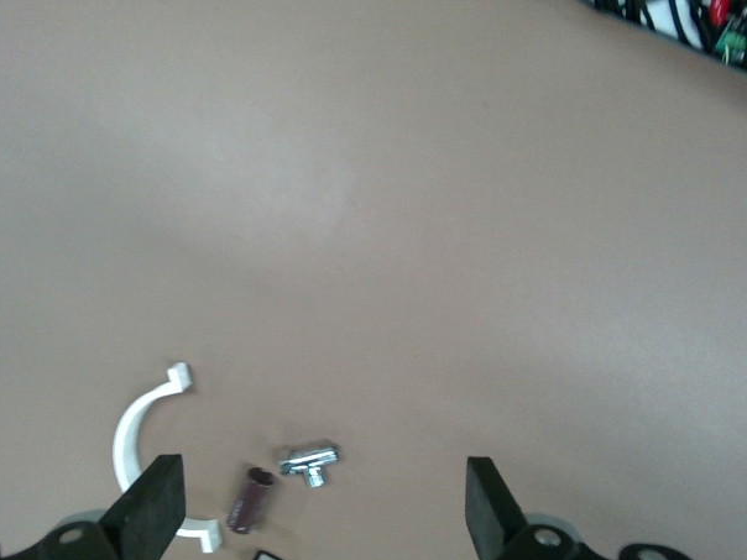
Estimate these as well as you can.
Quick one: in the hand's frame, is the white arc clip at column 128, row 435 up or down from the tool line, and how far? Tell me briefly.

Move 11.2 cm down.

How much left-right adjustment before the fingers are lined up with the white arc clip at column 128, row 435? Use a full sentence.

The lateral offset of the white arc clip at column 128, row 435 from the gripper fingertips is 23.4 cm left.

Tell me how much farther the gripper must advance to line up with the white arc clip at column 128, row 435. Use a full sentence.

Ignoring sideways offset, the white arc clip at column 128, row 435 is ahead of the fingertips along the gripper's axis by 33.9 cm.

